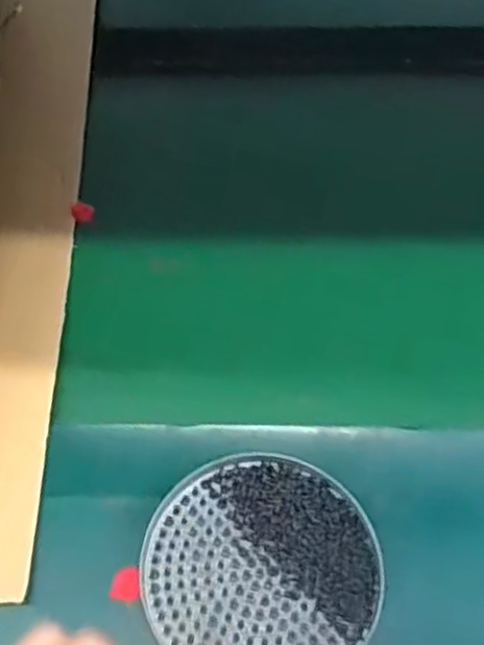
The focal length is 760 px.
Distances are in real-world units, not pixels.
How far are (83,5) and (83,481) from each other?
39.3cm

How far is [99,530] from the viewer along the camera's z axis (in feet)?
1.27

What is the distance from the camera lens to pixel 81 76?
570 millimetres

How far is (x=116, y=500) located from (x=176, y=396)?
7.5 centimetres

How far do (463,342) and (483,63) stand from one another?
0.836 ft

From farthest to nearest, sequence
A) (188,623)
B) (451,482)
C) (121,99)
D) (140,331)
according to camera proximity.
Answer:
(121,99)
(140,331)
(451,482)
(188,623)

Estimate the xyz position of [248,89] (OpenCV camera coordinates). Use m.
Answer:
(0.004, -0.180, 0.596)

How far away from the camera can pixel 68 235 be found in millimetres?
497

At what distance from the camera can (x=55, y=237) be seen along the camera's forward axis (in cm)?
49.3

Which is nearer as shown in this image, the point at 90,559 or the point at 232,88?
the point at 90,559

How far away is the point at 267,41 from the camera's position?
587 mm

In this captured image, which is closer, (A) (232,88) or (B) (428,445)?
(B) (428,445)

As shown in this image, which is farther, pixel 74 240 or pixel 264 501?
pixel 74 240

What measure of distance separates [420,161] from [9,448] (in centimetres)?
41.6

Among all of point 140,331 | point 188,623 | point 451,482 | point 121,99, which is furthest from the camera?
point 121,99

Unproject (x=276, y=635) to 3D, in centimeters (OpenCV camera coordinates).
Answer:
(1.6, 14.8, 35.5)

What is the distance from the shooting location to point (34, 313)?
1.514ft

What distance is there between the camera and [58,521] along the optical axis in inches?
15.34

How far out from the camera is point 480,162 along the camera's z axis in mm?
642

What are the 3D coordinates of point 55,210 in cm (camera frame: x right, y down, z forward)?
(-12.5, -7.4, 50.4)

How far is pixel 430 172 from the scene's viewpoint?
0.65m

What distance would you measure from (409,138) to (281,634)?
1.399 feet
